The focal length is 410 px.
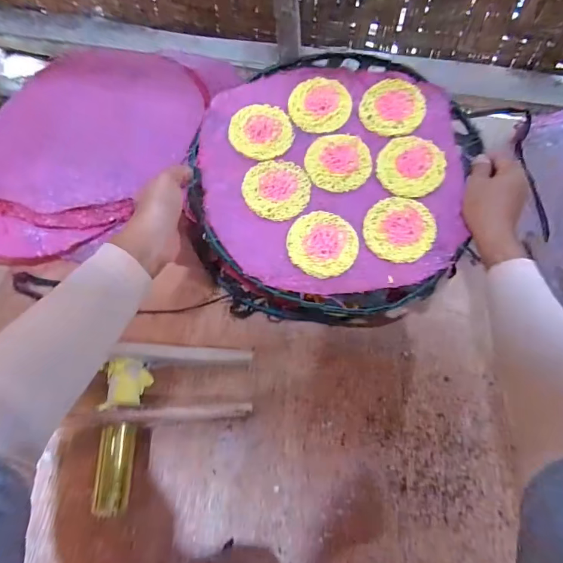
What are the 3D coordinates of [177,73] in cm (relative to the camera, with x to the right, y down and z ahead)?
(-16.7, -33.3, 65.2)

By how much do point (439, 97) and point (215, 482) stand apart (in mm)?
525

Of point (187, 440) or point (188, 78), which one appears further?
point (188, 78)

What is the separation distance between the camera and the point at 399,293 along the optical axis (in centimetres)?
45.0

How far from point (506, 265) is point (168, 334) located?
15.02 inches

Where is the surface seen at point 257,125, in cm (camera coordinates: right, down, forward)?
(-3.0, -19.5, 50.9)

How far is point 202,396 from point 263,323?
11.5 centimetres

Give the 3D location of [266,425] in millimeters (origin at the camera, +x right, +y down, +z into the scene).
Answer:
(-17, 166, 466)

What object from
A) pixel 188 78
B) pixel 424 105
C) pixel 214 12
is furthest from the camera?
pixel 214 12

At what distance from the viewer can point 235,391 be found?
0.48 meters

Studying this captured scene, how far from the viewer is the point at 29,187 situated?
52.8 cm

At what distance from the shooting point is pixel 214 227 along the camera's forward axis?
0.47m

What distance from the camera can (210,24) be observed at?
0.76 m

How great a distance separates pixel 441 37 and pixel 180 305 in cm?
65.8

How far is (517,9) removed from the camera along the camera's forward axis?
665 mm

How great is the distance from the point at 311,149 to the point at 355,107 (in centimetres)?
8.3

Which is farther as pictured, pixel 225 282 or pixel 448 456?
pixel 225 282

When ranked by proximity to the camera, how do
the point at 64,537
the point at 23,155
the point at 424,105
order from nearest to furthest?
the point at 64,537, the point at 424,105, the point at 23,155

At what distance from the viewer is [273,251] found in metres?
0.46

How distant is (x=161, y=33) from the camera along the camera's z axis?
0.75m

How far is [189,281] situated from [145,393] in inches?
5.90

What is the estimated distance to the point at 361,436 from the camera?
0.46 meters
